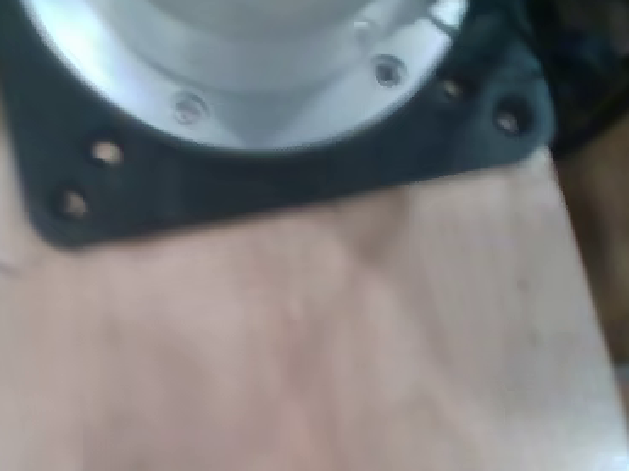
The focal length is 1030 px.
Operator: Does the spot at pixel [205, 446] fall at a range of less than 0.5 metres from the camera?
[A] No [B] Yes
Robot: [B]
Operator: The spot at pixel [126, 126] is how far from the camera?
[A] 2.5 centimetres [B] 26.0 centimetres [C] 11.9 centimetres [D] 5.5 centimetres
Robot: [B]
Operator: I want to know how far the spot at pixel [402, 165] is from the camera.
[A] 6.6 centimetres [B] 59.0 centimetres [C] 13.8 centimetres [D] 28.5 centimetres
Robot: [D]
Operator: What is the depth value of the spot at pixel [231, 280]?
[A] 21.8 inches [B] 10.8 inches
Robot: [B]
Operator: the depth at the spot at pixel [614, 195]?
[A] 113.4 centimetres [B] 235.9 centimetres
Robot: [A]
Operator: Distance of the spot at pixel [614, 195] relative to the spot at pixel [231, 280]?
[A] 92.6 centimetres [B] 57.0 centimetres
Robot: [A]
